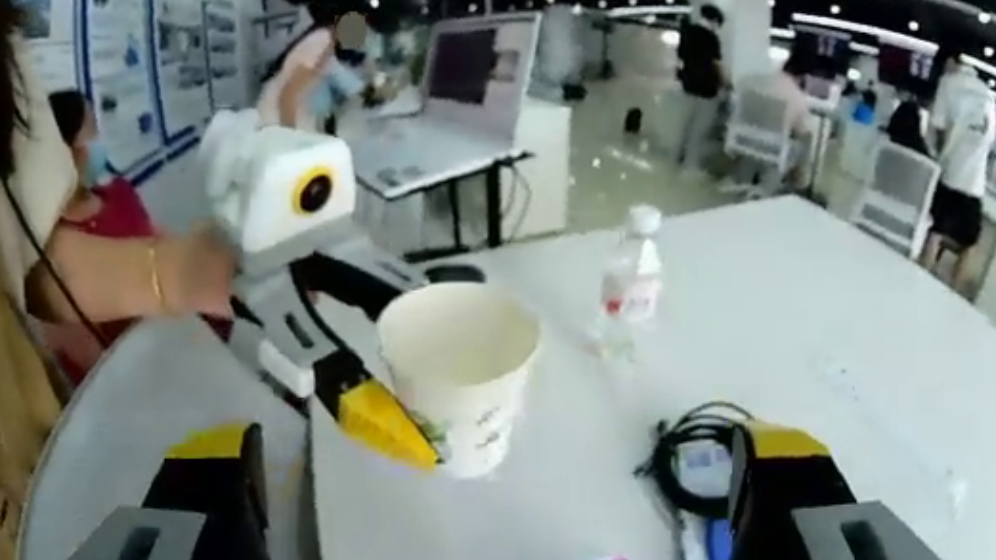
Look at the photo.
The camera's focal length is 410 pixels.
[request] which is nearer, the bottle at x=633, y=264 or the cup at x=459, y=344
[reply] The cup
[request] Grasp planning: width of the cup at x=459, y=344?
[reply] 58 millimetres
